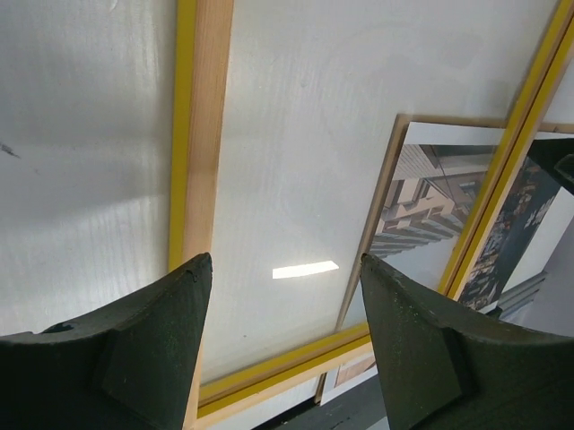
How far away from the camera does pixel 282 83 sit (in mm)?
180

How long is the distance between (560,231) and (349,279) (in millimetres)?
554

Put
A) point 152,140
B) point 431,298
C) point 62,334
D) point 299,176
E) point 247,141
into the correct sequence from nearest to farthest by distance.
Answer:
point 62,334 → point 431,298 → point 152,140 → point 247,141 → point 299,176

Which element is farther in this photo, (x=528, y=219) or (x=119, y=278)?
(x=528, y=219)

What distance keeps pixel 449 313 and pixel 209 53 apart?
13.0 centimetres

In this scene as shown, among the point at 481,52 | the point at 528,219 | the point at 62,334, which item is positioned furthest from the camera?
the point at 528,219

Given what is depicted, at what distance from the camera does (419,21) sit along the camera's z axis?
0.703ft

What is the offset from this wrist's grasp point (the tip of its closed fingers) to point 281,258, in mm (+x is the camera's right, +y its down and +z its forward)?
(-4, 9, 90)

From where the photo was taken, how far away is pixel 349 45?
0.193 m

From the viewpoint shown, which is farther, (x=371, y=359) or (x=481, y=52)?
(x=371, y=359)

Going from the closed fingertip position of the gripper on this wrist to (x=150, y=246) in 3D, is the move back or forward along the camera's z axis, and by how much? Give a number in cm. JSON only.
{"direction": "forward", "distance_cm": 3.0}

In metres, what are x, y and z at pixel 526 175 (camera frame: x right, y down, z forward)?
(0.282, -0.054, 0.416)

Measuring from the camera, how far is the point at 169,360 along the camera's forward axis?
0.098 meters

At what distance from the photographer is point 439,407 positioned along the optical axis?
0.072m

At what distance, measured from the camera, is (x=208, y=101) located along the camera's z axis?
152 mm

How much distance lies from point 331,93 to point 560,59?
244mm

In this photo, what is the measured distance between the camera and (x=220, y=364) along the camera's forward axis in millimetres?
254

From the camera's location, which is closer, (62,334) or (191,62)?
(62,334)

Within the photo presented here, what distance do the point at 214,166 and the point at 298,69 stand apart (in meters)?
0.068

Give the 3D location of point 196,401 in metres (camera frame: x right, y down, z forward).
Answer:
(-0.063, 0.123, 0.238)

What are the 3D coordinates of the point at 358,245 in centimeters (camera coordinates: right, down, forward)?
(5.5, 2.0, 28.3)

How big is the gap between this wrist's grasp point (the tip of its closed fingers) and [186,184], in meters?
0.059

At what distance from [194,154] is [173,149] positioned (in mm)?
12

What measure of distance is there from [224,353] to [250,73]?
0.187 m

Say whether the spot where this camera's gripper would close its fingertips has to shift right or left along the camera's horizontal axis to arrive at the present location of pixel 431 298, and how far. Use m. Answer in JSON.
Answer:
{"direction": "right", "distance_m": 0.040}

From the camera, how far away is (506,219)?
44.4 centimetres

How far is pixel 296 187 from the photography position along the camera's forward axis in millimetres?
218
